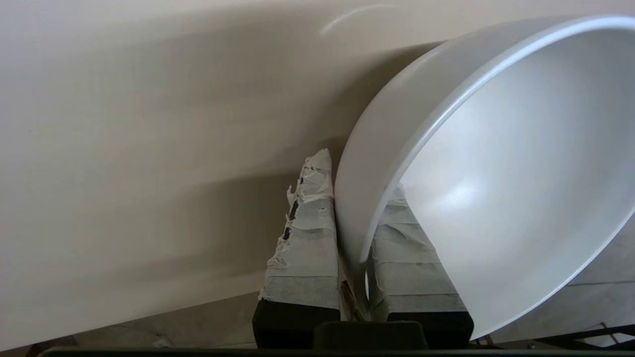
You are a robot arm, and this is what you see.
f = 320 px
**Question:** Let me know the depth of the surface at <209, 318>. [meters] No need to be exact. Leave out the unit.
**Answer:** 1.47

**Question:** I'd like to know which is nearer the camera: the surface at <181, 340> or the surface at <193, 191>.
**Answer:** surface at <193, 191>

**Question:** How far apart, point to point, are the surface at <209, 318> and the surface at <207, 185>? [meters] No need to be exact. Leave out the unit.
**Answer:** 1.51

